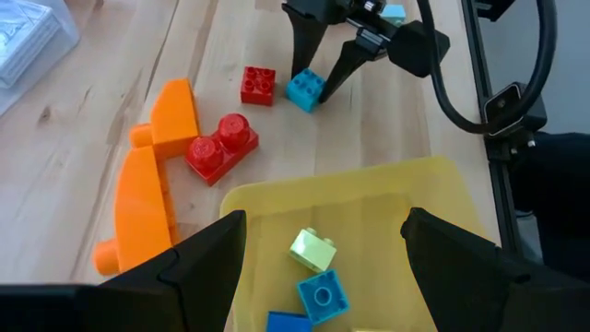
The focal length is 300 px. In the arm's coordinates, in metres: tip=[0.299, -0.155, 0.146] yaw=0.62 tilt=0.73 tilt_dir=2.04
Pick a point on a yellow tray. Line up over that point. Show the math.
Yellow tray: pixel (424, 188)
Going straight down, the gripper lands at: (285, 258)
Error right in the image ≈ 0.134 m
Error up in the image ≈ 0.066 m
Image right, in the arm's axes = (cos(yaw), sin(yaw)) = (cos(0.62), sin(0.62)) = (0.814, 0.581)
Image up, in the arm's axes = (-sin(yaw), cos(yaw)) = (-0.581, 0.814)
Move = error right × image right + error up × image up = 0.134 × (0.814, 0.581) + 0.066 × (-0.581, 0.814) = (0.071, 0.132) m
Goal = tip + move = (0.299, -0.155) + (0.071, 0.132) = (0.370, -0.023) m
Distance to move = √(0.071² + 0.132²) = 0.150 m
Lined up already (within 0.02 m)? 0.150 ≥ 0.02, so no
